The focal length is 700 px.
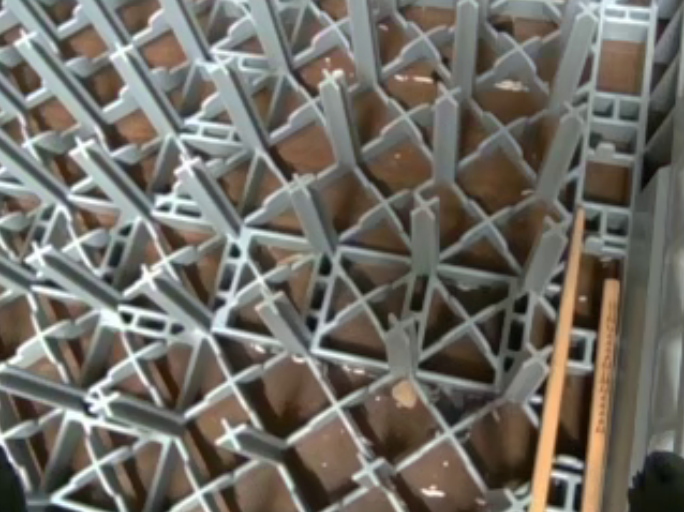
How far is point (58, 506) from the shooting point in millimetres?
341

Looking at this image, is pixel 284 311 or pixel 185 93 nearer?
pixel 284 311

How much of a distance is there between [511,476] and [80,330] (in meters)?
0.233

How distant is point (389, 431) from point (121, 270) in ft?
0.546

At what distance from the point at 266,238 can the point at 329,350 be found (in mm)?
70

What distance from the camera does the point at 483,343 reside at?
1.123 feet

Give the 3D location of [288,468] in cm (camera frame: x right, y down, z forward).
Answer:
(-2.7, 10.3, 34.0)

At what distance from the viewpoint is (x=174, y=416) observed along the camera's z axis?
13.68 inches

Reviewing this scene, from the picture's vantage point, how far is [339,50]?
418 millimetres

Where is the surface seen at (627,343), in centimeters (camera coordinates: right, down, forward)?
(12.9, 4.0, 31.9)

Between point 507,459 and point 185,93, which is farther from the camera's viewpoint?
point 185,93

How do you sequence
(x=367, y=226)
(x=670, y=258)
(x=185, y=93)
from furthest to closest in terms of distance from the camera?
1. (x=185, y=93)
2. (x=367, y=226)
3. (x=670, y=258)

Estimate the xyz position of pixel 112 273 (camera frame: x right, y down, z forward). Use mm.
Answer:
(-126, 9, 377)

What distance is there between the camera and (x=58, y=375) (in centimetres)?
36.6

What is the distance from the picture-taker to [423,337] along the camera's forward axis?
0.350m

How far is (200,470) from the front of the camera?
346 mm

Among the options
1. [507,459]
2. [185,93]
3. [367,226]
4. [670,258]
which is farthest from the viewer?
[185,93]

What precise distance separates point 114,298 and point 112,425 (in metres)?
0.065

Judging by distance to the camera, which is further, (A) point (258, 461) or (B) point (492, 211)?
(B) point (492, 211)

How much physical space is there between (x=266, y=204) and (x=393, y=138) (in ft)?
0.263

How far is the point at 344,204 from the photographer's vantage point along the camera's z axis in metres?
0.383

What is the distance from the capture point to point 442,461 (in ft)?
1.102

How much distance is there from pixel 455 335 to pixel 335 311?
62mm
